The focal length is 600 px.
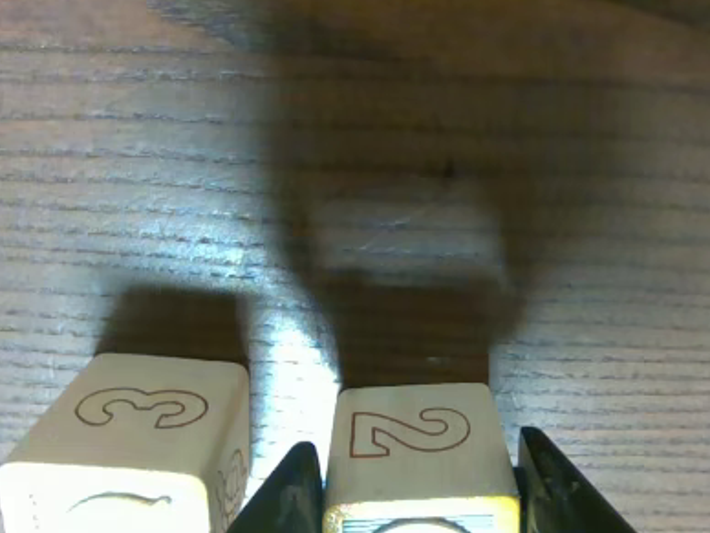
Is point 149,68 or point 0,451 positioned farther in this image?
point 0,451

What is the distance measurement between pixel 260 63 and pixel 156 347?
55 millimetres

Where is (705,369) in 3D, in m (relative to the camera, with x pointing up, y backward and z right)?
(-0.020, -0.109, 0.068)

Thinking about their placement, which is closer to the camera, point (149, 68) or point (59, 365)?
point (149, 68)

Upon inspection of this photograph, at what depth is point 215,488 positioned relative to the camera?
90 millimetres

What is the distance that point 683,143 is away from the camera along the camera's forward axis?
0.09 metres

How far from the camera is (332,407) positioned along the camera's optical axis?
0.379 ft

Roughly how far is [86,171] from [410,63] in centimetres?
5.6

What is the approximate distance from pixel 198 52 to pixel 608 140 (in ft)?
0.22

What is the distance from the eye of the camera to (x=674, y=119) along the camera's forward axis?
0.305 feet

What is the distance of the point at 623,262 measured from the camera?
0.336 feet

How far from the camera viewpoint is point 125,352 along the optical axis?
0.372 feet

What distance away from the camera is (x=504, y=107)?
94 mm

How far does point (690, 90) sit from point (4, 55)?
0.353ft

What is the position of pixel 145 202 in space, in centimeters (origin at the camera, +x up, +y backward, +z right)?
(1.1, -10.3, -3.5)

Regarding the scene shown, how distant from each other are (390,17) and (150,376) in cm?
7.2

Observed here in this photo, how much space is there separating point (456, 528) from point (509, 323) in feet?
0.13

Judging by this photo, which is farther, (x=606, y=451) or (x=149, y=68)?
(x=606, y=451)

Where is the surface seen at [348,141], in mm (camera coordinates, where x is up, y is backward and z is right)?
(20, -97, -1)

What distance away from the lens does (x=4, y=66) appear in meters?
0.10

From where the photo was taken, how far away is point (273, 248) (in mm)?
104
